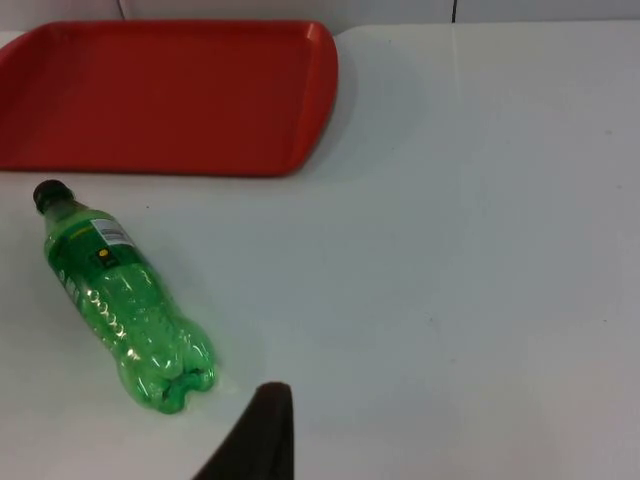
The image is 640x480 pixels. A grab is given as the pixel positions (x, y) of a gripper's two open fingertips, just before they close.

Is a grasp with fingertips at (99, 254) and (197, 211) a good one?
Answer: No

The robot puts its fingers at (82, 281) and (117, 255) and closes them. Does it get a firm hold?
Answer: No

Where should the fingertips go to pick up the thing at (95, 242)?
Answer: [[55, 305], [154, 250]]

